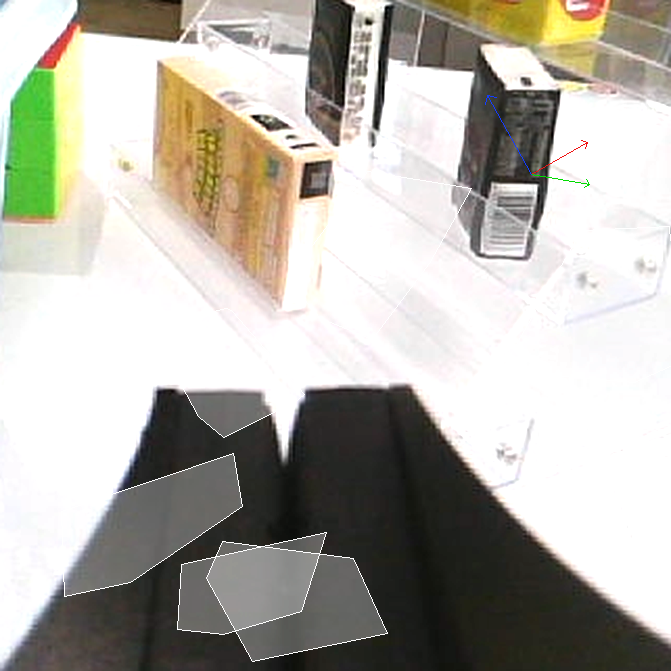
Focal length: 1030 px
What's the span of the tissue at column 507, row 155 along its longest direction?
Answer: Roughly 8.4 centimeters.
